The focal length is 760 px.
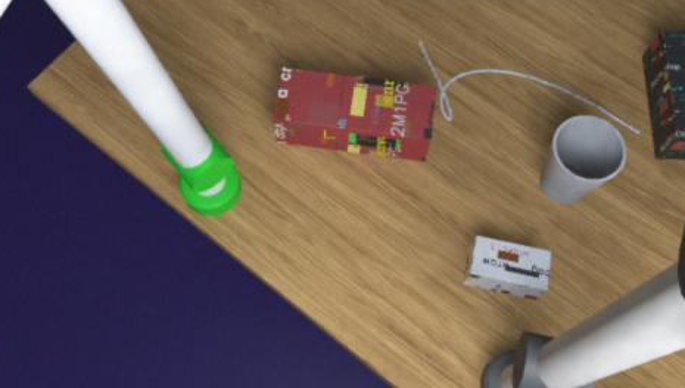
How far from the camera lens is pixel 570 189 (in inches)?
32.85

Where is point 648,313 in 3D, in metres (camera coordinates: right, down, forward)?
(0.165, 0.064, 0.417)

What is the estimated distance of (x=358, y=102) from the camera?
0.862m

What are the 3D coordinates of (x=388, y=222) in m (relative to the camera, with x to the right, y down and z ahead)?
(0.053, 0.032, 0.886)

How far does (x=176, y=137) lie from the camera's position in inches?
27.27

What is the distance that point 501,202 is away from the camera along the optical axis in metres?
0.895

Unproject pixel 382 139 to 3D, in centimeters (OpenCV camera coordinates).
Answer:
(4.5, -6.3, 86.5)

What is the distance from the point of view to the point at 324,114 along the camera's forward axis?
856mm

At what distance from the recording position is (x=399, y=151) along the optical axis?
2.921ft

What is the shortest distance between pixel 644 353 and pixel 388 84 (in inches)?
19.05

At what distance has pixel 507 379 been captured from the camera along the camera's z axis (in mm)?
756

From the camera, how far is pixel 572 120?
2.681 feet

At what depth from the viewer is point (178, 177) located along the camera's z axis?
0.869m
